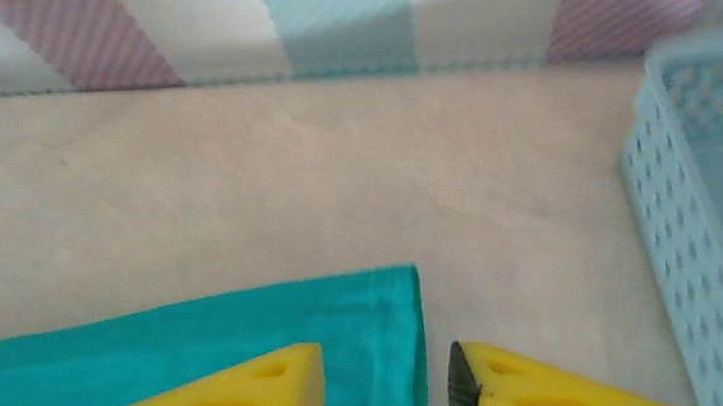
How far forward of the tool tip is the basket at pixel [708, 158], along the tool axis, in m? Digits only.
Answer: 0.183
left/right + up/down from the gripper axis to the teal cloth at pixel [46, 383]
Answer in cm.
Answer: 17.0 left / 13.0 down
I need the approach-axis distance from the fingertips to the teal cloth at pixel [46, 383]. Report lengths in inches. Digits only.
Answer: 4.4
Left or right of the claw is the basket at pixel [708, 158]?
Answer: right
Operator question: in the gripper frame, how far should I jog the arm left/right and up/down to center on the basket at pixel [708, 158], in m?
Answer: 0.178 right / 0.037 down
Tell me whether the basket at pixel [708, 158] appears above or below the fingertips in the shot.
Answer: above
